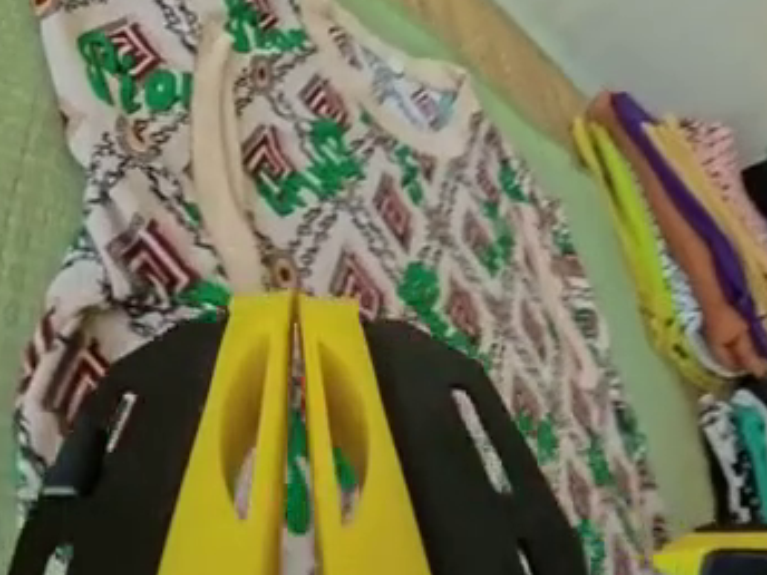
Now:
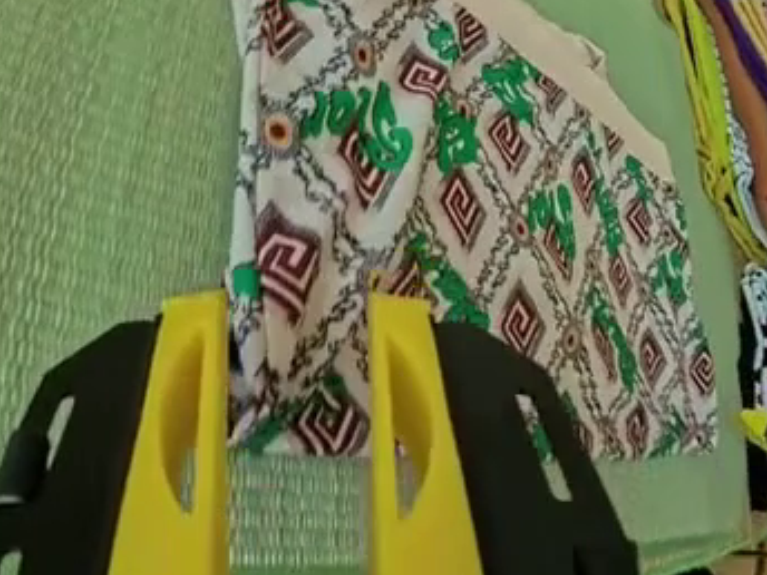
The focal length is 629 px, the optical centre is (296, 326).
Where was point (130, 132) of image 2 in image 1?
out of view
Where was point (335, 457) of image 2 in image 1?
out of view
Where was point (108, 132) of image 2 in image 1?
out of view
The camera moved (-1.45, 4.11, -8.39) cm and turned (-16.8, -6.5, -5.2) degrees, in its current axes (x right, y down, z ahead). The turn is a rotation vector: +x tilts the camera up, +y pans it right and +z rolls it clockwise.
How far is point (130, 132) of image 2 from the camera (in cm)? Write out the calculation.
In image 1: out of view, so can't triangulate
Depth by eye ≈ 26.5 cm
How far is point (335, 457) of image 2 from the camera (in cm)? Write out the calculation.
In image 1: out of view, so can't triangulate
Depth by eye ≈ 29.8 cm
